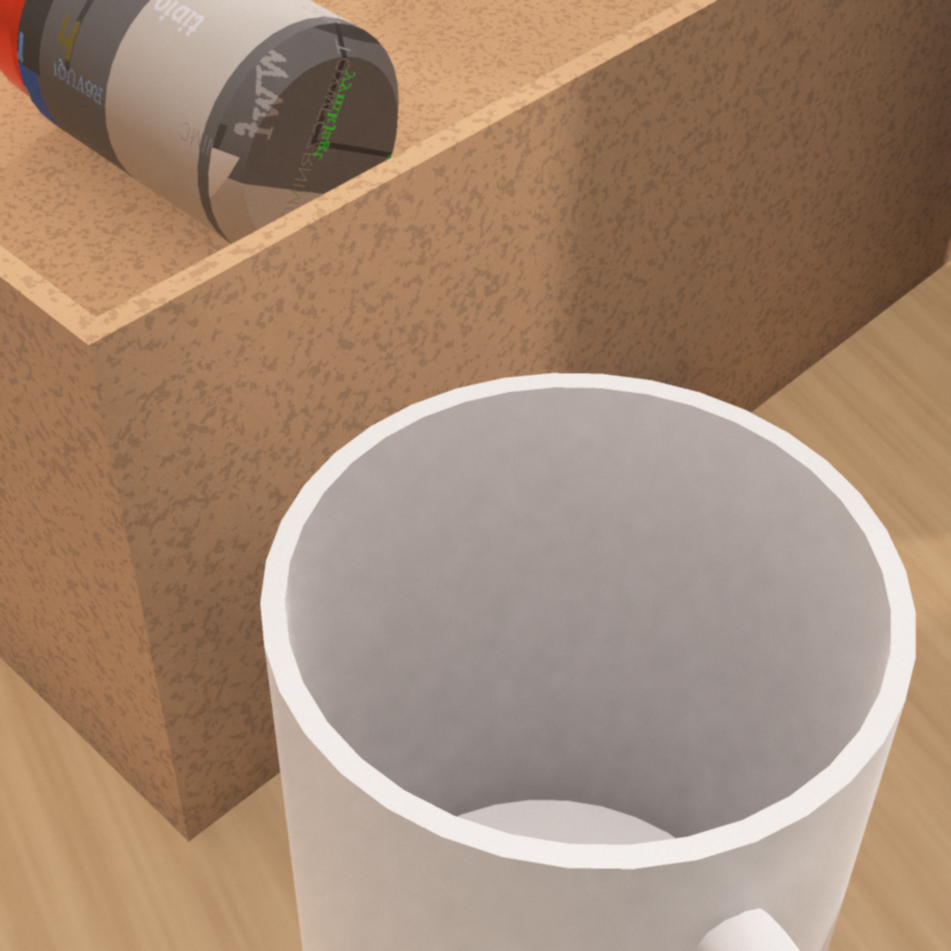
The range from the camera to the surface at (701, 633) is 0.264 m.
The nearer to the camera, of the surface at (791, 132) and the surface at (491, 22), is the surface at (791, 132).
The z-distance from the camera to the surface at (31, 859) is 0.304 m.
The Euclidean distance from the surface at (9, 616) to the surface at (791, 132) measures 0.183 m.
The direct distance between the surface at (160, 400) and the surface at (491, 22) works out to 0.311 m.
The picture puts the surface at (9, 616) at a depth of 0.317 m.
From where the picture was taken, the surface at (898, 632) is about 0.205 m away.
